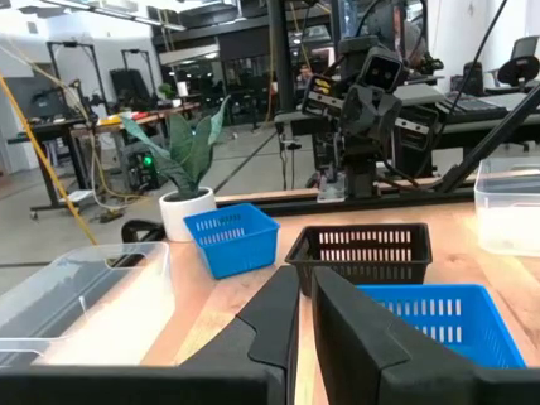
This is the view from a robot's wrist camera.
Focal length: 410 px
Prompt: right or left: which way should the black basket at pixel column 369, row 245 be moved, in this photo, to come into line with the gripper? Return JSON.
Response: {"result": "left"}

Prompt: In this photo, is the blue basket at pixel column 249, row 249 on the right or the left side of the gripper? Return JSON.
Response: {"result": "left"}

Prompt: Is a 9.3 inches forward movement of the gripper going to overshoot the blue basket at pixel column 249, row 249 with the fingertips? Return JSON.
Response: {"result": false}

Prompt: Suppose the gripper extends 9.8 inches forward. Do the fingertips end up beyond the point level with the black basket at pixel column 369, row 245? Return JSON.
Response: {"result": false}

